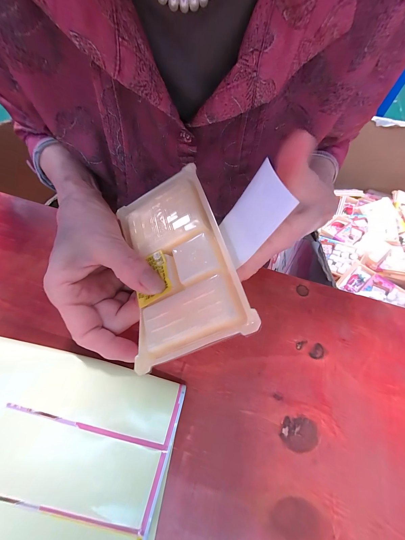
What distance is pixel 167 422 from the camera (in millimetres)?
143

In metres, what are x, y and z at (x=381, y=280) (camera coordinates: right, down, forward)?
(0.341, 0.020, 0.408)

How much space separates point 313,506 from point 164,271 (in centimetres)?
17.7

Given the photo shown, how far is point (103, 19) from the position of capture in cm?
12.7

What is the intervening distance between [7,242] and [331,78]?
1.117 feet

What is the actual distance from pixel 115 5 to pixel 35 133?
7.60 inches

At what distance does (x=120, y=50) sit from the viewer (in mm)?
137

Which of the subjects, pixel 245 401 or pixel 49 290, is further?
pixel 245 401

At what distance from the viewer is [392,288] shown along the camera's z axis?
1.328 feet

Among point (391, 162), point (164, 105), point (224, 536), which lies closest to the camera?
point (224, 536)

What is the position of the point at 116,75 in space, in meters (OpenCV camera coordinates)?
(-0.057, -0.129, 0.142)

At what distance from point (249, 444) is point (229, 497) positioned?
0.031 m

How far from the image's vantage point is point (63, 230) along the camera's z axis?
153 millimetres

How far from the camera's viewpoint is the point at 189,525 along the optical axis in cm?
12.9

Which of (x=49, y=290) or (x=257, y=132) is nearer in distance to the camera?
(x=49, y=290)

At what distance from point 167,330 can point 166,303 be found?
0.018 m

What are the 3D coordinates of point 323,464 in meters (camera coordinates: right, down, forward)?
(0.082, 0.131, 0.145)

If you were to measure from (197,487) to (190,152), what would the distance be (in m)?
0.278

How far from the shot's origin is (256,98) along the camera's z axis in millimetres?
163

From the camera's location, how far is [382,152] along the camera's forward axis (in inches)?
24.37

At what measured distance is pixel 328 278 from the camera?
0.291 m

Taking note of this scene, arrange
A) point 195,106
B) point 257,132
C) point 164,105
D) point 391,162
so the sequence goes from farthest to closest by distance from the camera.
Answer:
point 391,162 → point 257,132 → point 195,106 → point 164,105
